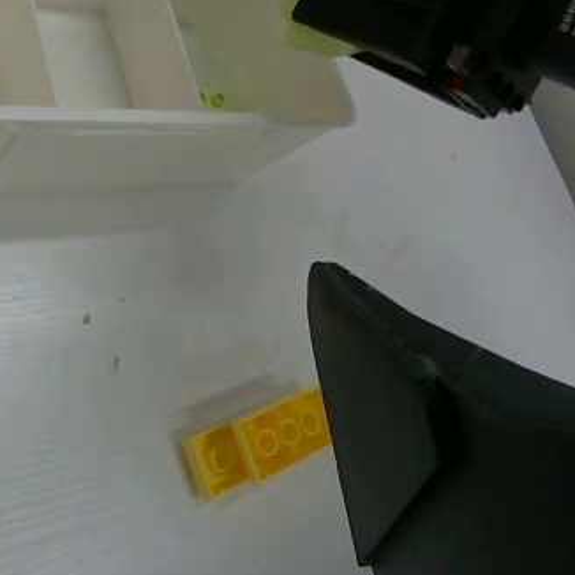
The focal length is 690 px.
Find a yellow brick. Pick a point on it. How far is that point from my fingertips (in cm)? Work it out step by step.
Where the fingertips would meet: at (158, 277), depth ≈ 14.9 cm
Yellow brick: at (277, 438), depth ≈ 34.9 cm
Ahead = object depth - fingertip depth = 34.9 - 14.9 = 20.0 cm
Right of the fingertips ≈ 5.3 cm
Down from the fingertips ≈ 10.3 cm
Straight-line distance = √(ahead² + right² + down²) = √(20.0² + 5.3² + 10.3²) = 23.1 cm
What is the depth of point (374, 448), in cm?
10.3
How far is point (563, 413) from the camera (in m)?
0.07
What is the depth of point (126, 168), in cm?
36.2
